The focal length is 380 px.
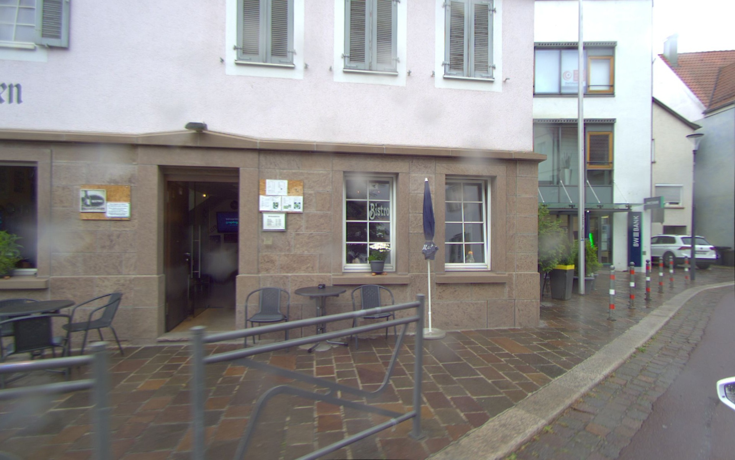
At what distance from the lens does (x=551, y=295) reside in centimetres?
846

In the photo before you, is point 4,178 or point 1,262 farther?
point 4,178

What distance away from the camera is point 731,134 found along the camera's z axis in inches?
865

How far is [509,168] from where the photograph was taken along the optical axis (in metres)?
5.94

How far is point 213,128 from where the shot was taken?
5.27 meters

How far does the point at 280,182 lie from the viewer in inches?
211

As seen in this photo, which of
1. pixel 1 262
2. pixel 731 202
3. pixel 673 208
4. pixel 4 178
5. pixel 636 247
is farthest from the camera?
pixel 673 208

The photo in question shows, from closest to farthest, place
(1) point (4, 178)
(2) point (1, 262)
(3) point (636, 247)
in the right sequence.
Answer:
(2) point (1, 262)
(1) point (4, 178)
(3) point (636, 247)

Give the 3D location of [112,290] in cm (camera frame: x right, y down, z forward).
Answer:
(-342, 73, 500)

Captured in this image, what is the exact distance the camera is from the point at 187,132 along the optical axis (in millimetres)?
5103

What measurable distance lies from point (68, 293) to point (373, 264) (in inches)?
160

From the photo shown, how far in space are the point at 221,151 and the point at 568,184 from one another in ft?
49.4

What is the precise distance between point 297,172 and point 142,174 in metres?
2.05

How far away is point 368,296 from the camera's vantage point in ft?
17.6

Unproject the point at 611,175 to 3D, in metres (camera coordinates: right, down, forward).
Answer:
(10.20, -2.33, 15.96)

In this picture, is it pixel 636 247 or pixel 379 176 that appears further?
pixel 636 247

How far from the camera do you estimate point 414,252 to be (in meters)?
5.66

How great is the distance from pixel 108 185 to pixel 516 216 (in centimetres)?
585

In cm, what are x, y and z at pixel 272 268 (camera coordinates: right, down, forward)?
(-139, 49, 535)

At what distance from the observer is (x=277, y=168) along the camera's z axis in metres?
5.35

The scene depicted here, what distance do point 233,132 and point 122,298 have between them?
8.55 feet

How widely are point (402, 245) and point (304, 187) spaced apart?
166 cm

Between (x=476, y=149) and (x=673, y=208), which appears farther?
(x=673, y=208)
